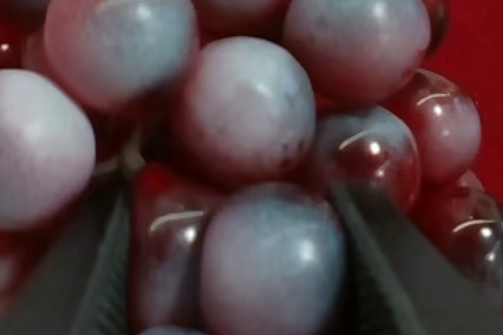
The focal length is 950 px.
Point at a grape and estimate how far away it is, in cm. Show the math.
Position in the image: (217, 77)
Opposite edges: (215, 179), (280, 49)
Apparent span = sqrt((280 - 215)**2 + (179 - 49)**2) = 145 px
True span ~ 1.7 cm
Depth = focal length * true span / apparent span = 950 * 1.7 / 145 = 11.1 cm
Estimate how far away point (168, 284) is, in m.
0.101
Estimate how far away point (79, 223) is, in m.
0.105
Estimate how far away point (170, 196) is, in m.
0.106
